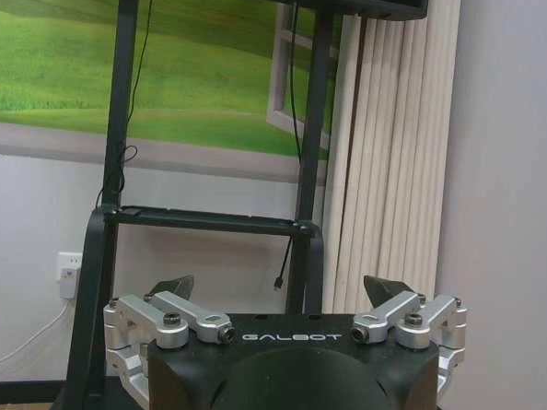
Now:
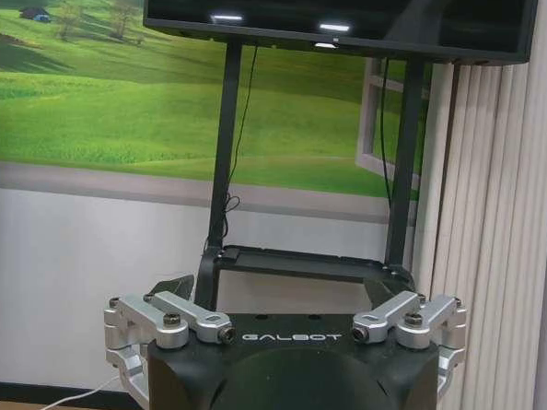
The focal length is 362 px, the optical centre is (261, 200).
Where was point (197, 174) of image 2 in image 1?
[90, 126]
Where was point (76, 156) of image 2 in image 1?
out of view
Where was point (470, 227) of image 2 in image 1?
[375, 183]
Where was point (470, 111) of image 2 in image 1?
[375, 67]
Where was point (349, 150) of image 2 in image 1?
[260, 106]
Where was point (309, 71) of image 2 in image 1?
[218, 19]
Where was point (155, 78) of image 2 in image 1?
[35, 11]
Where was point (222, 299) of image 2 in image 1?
[121, 267]
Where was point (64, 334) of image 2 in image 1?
out of view
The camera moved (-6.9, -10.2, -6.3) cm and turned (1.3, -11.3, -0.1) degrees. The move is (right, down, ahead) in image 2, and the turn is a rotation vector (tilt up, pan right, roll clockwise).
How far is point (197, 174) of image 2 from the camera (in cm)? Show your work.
In image 1: (90, 126)
Lens distortion: small
Without the rotation = (90, 126) rotated by (-1.3, 11.3, 0.1) degrees = (171, 139)
Shift in y = 139 - 174 = -35 px
Pixels from centre = 139 - 200 = -61 px
Depth = (focal length × move down - pixels from centre × move ahead) / shift = (362 × (-10.2) - (-61) × (-6.3)) / (-35) = (-3692.4 - 384.3) / (-35) = -4076.7 / (-35) = 116.5 cm
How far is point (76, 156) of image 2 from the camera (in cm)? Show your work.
In image 1: out of view, so can't triangulate
Depth ≈ 114.2 cm
